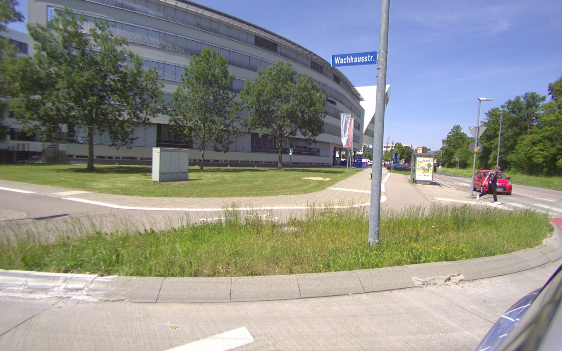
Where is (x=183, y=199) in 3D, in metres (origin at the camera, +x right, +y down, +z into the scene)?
(-3.14, 0.88, 9.77)

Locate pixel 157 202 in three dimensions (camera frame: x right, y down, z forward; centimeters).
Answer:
(-373, 92, 905)

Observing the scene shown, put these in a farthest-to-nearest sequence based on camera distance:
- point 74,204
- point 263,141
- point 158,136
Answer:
point 263,141 → point 158,136 → point 74,204

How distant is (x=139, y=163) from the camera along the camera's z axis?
32.7m

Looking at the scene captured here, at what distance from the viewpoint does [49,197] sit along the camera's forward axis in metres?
9.39

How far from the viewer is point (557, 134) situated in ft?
151

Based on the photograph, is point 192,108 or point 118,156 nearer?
point 192,108

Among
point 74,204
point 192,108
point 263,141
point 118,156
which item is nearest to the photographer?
point 74,204

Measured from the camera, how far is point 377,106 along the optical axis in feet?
15.6

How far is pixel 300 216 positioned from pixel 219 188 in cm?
579

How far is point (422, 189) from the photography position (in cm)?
1677

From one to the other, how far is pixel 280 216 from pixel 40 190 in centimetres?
954

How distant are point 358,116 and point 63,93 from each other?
66961 millimetres

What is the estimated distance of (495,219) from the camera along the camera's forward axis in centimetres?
683

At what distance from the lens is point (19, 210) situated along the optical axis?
7.60m

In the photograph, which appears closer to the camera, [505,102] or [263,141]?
[263,141]

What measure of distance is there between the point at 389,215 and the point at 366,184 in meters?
10.4

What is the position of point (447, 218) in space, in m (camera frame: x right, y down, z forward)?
(4.16, 1.08, 7.12)

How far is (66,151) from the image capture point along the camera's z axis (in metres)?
29.7

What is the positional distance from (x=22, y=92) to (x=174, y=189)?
15812 millimetres

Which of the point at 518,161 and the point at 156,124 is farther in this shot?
the point at 518,161

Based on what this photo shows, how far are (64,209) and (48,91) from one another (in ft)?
50.5

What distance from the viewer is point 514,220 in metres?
6.64
